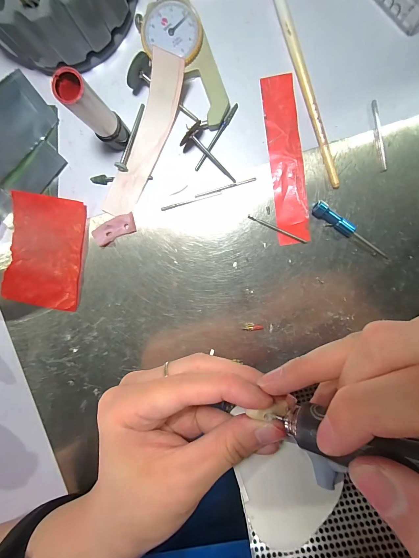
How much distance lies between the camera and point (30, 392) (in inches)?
8.35

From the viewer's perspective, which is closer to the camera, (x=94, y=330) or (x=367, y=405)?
(x=367, y=405)

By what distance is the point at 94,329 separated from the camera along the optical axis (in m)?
0.20

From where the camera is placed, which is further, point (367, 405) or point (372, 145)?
point (372, 145)

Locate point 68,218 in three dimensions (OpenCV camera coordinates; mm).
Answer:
(-102, -44, 188)

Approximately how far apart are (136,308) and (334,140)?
7.12 inches

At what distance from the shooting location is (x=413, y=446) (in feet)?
0.29

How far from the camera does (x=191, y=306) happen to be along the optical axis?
19.3 cm

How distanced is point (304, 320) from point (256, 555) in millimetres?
149

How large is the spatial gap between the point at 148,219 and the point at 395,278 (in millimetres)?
178

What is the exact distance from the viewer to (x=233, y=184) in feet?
0.59

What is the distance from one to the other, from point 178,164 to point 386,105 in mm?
141

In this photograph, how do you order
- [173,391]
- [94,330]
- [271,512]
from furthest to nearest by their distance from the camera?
[94,330], [271,512], [173,391]

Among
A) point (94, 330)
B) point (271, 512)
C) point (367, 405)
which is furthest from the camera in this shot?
point (94, 330)

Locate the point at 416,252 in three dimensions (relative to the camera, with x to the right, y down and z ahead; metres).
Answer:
(0.141, -0.018, 0.176)

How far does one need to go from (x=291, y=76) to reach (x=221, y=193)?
8.7 centimetres

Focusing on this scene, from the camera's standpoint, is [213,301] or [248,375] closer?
[248,375]

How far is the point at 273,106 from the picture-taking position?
0.17 m

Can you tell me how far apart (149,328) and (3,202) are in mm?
142

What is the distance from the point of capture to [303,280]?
18.4 centimetres

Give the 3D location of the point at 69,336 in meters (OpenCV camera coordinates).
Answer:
(-0.109, 0.045, 0.202)

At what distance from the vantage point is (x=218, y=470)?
0.14m

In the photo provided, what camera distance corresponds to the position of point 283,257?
18.3 centimetres
